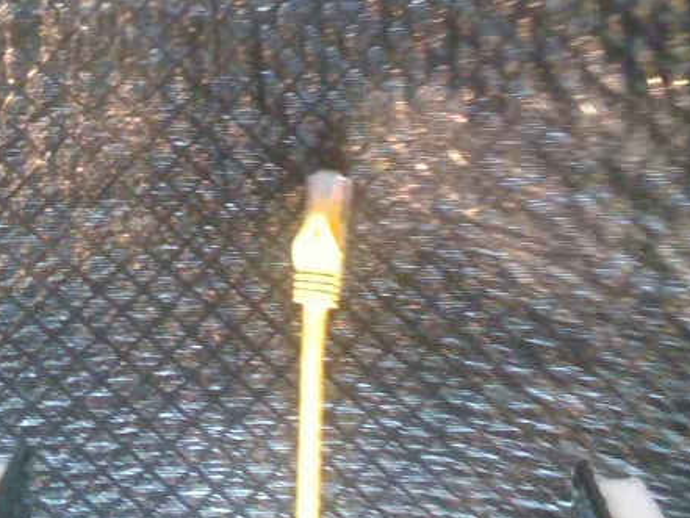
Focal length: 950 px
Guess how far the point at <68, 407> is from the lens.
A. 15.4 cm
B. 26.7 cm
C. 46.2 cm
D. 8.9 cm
B

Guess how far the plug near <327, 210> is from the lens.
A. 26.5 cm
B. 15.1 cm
A

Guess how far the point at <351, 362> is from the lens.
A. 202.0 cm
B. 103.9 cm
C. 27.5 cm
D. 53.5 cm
C

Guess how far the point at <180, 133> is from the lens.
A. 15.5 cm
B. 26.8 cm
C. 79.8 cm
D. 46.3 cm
B

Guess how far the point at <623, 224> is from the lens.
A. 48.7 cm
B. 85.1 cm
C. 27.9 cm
C

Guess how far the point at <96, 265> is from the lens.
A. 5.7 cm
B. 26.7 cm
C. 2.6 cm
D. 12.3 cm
B

